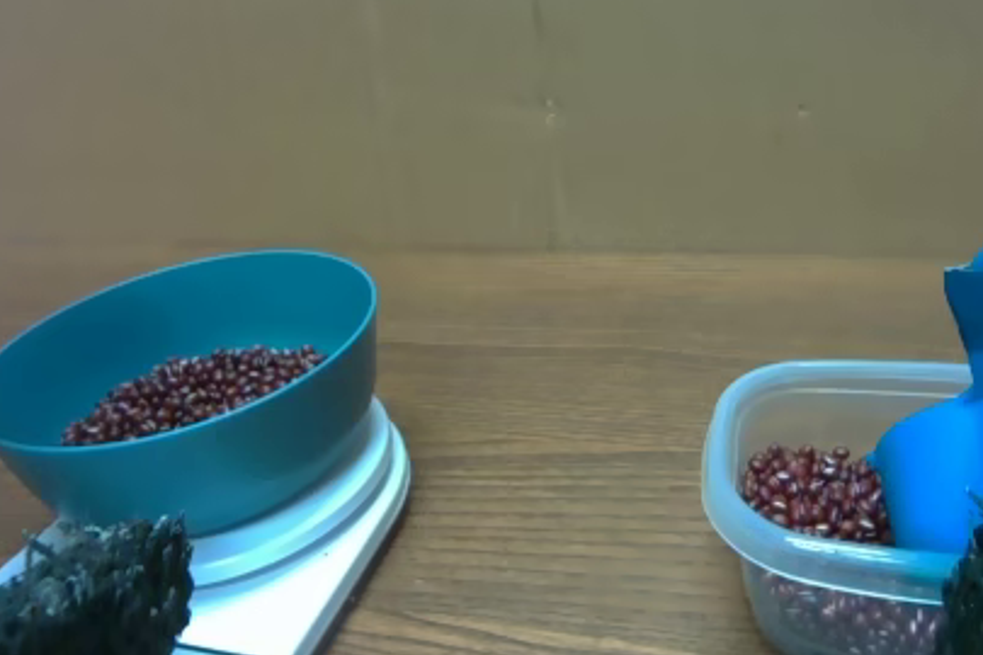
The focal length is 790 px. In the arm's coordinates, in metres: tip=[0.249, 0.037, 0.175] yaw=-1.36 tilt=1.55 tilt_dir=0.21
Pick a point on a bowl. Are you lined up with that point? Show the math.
Bowl: at (224, 435)
Spot straight below the gripper: below the picture
Error right in the picture: about -0.136 m
Error up in the picture: about 0.160 m
Picture right, in the arm's axes = (cos(yaw), sin(yaw)) = (cos(-1.36), sin(-1.36)) = (0.209, -0.978)
Picture up, in the arm's axes = (-sin(yaw), cos(yaw)) = (0.978, 0.209)
Move = error right * picture right + error up * picture up = -0.136 * (0.209, -0.978) + 0.160 * (0.978, 0.209) = (0.128, 0.166) m
Target = tip + move = (0.249, 0.037) + (0.128, 0.166) = (0.377, 0.203) m
Distance to move = sqrt(0.128^2 + 0.166^2) = 0.210 m
Lined up (within 0.02 m)? 0.210 >= 0.02, so no
